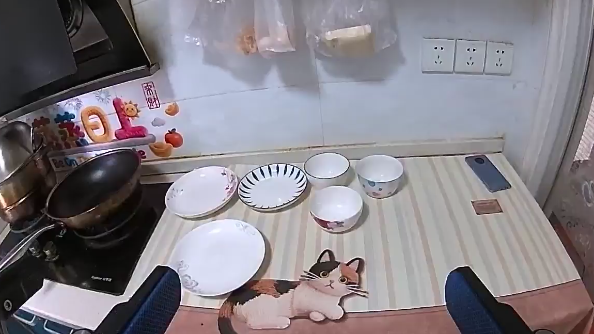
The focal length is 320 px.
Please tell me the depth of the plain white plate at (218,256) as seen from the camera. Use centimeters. around 63.2 cm
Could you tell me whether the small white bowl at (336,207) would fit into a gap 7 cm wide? no
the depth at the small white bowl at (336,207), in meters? around 0.708 m
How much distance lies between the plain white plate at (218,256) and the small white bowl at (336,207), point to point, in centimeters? around 27.8 cm
